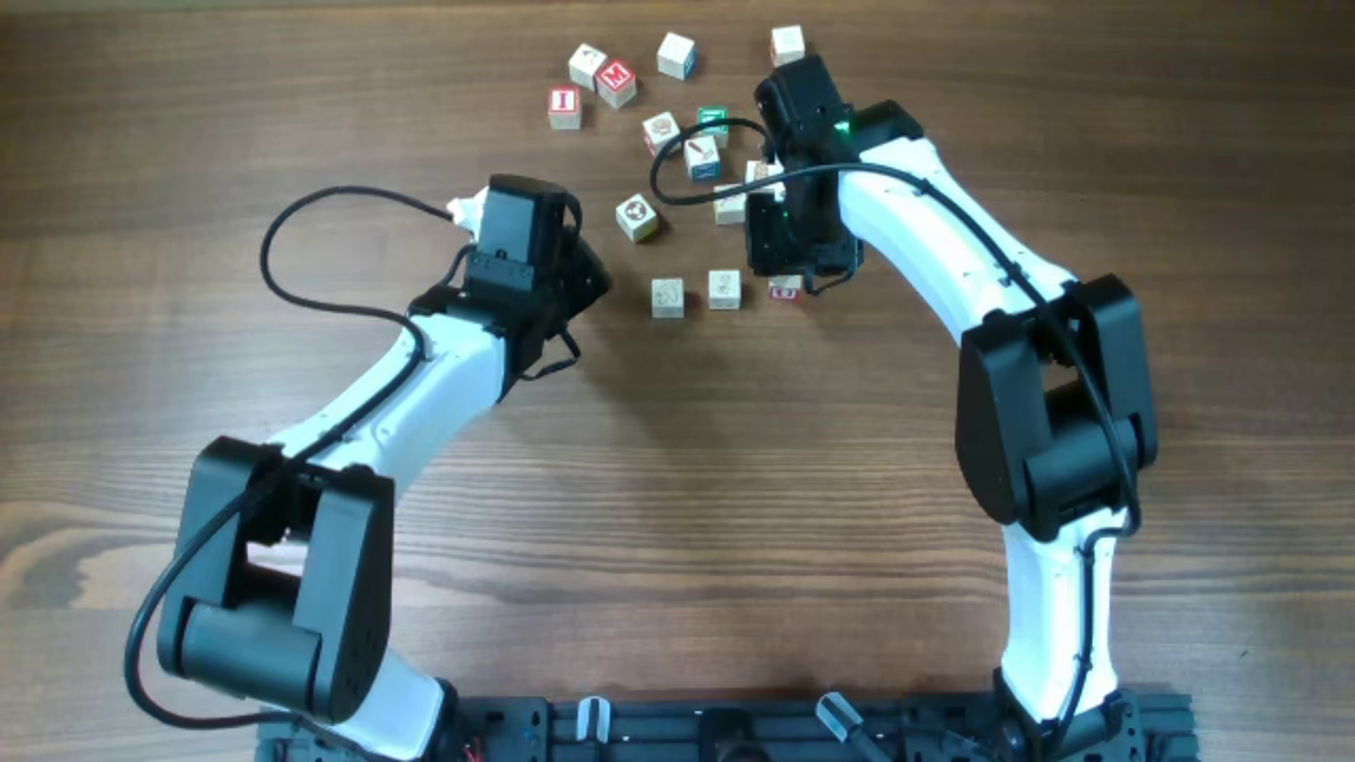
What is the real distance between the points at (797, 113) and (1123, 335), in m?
0.31
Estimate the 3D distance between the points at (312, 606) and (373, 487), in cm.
6.1
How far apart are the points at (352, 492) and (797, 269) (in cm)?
48.8
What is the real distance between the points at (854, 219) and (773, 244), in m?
0.18
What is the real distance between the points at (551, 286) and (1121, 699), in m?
0.51
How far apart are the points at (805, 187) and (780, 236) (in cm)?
15.6
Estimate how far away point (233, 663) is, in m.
0.45
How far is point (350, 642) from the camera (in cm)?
45.3
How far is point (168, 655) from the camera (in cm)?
45.8
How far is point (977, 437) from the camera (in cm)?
54.3
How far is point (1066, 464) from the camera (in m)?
0.53
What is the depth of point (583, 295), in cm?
80.9
